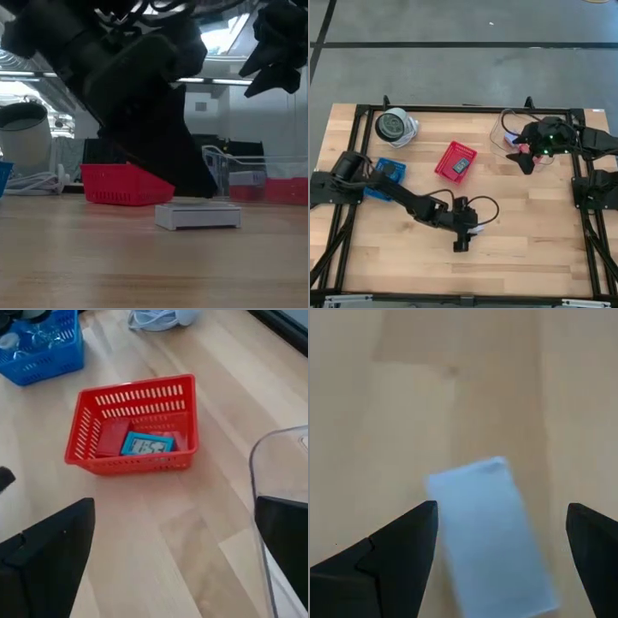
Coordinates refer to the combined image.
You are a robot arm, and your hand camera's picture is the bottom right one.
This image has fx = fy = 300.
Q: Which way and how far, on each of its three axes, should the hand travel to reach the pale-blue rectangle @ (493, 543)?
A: 0.003 meters to the left, then 0.013 meters down, then 0.001 meters forward
